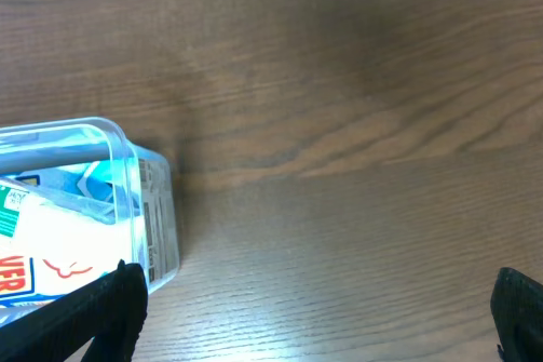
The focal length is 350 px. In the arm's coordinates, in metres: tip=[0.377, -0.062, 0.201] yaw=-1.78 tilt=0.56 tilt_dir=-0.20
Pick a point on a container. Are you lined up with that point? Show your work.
Container: pixel (76, 157)
Going straight down, the gripper lands at: (320, 238)
Error right in the image ≈ -0.193 m
Error up in the image ≈ 0.062 m
Image right, in the arm's axes = (cos(yaw), sin(yaw)) = (cos(-1.78), sin(-1.78)) = (-0.208, -0.978)
Image up, in the arm's axes = (-sin(yaw), cos(yaw)) = (0.978, -0.208)
Move = error right × image right + error up × image up = -0.193 × (-0.208, -0.978) + 0.062 × (0.978, -0.208) = (0.101, 0.176) m
Goal = tip + move = (0.377, -0.062) + (0.101, 0.176) = (0.478, 0.114) m
Length of the move = √(0.101² + 0.176²) = 0.203 m
Lined up (within 0.02 m)? 0.203 ≥ 0.02, so no
